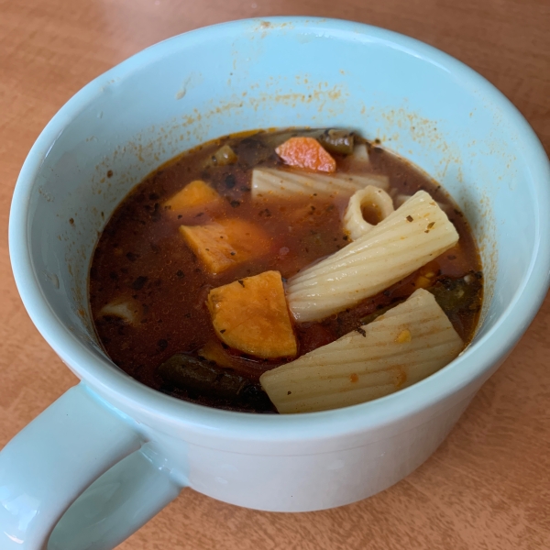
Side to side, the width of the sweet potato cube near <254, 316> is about 0.018 meters.
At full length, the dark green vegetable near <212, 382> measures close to 0.026 meters.
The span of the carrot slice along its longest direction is 0.016 meters.
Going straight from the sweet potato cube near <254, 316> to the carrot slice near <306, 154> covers 0.060 meters.
